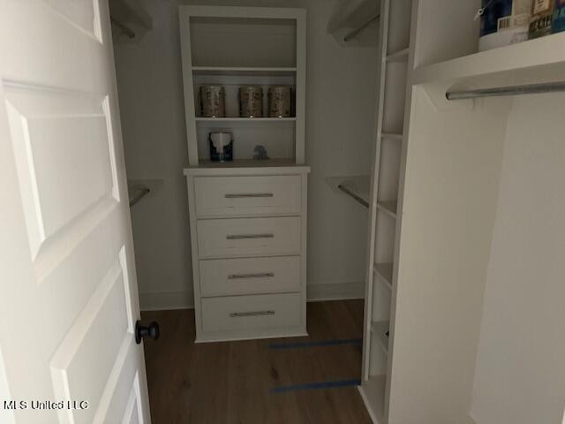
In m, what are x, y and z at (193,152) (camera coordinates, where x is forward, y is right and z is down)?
(2.23, -0.51, -0.34)

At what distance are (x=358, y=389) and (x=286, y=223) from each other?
948 mm

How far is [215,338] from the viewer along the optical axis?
2.40 m

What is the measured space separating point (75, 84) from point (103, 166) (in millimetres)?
196

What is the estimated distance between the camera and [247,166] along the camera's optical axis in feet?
7.16

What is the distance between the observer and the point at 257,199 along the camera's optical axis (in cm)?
220

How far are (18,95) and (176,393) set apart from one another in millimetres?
1829

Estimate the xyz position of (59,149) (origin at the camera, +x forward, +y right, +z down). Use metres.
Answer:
(0.60, -0.34, -0.09)

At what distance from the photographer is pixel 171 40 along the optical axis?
2.33 metres

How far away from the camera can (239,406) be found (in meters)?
1.88

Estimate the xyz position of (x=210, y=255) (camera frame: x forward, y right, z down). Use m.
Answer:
(2.26, -0.42, 0.25)

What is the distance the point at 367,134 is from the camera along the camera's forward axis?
2.63m

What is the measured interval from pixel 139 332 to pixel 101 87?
1.95 ft

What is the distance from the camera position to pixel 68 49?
2.11ft

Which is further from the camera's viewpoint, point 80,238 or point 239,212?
point 239,212

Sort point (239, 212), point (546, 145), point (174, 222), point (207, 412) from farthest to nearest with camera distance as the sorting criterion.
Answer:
point (174, 222) > point (239, 212) > point (207, 412) > point (546, 145)

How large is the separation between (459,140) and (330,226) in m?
1.49

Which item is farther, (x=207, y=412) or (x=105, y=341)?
(x=207, y=412)

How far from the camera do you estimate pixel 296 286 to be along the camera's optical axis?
238cm

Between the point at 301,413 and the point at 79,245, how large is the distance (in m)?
1.55

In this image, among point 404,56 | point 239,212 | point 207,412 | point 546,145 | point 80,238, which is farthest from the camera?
point 239,212

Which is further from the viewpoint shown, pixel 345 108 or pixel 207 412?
pixel 345 108

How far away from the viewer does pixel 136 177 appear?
8.23 ft
